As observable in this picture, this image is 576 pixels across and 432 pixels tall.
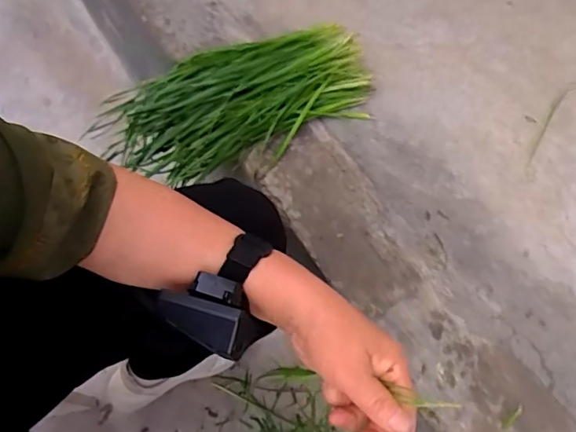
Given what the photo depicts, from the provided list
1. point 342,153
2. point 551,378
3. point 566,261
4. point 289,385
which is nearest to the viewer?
point 551,378

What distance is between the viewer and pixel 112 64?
4.066 feet

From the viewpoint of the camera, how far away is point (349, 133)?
646 millimetres

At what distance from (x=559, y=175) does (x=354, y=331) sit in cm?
42.7

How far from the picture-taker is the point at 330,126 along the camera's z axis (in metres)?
0.650

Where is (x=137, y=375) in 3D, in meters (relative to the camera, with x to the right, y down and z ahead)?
(-0.208, 0.219, 0.698)

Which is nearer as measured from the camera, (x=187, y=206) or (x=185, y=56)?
(x=187, y=206)

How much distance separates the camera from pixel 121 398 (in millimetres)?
733

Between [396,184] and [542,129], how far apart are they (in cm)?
22.4

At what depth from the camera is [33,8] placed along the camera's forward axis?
135.2 centimetres

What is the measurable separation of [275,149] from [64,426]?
54.1 centimetres

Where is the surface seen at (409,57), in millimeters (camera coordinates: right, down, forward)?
(175, -228, 730)

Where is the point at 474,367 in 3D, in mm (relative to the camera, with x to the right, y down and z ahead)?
(180, 146, 491)

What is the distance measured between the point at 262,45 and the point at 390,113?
197 millimetres

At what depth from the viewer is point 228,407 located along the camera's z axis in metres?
0.793

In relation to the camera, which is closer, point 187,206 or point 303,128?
point 187,206

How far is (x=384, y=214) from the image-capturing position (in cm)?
58.0

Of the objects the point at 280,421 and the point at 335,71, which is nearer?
the point at 335,71

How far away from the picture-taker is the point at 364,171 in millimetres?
614

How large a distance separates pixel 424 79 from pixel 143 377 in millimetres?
567

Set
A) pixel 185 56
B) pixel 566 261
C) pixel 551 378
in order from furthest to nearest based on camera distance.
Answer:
pixel 185 56 → pixel 566 261 → pixel 551 378

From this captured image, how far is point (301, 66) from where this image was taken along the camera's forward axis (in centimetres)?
63.5

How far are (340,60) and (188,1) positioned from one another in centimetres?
29.0
